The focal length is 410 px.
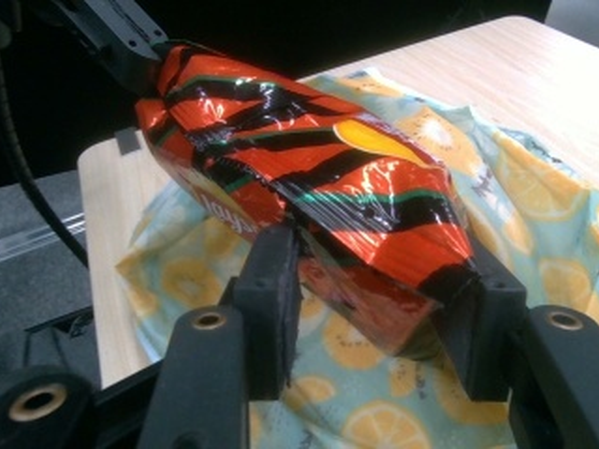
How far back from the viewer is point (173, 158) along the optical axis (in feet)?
0.53

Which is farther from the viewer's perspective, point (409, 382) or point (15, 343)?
point (15, 343)

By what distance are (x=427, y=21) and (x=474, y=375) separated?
1430 millimetres

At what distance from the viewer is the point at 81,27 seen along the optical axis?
168 millimetres

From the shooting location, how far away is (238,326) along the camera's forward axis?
0.221 ft

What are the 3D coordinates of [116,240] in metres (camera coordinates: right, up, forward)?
(-0.149, -0.013, 0.343)

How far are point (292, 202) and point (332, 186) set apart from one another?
1.1cm

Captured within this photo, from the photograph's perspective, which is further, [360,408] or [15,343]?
[15,343]

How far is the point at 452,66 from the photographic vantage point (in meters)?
0.47

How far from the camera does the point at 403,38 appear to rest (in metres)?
1.28

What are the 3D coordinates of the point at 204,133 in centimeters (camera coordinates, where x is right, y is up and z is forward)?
(-3.2, 3.1, 14.0)

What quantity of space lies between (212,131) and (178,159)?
2.3 cm

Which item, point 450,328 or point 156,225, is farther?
point 156,225

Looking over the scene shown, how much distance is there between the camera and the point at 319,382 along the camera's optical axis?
244mm

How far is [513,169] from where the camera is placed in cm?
20.3

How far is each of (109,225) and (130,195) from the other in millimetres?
37

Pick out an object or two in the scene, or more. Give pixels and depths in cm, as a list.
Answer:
- snack bag (321, 176): 10.9 cm

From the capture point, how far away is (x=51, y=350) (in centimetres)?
34.8
